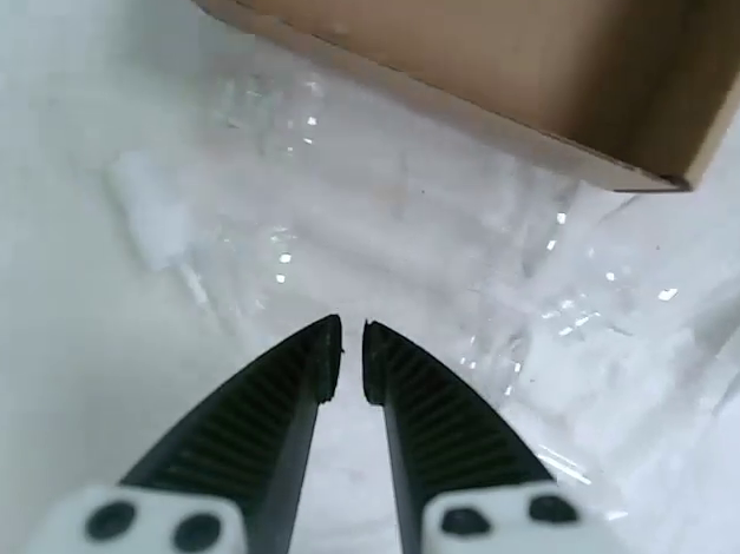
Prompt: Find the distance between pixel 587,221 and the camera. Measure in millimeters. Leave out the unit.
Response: 200

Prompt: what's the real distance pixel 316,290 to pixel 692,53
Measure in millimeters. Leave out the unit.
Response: 153

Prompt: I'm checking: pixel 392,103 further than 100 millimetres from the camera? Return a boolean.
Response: True

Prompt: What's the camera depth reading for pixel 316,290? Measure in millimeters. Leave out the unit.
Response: 206

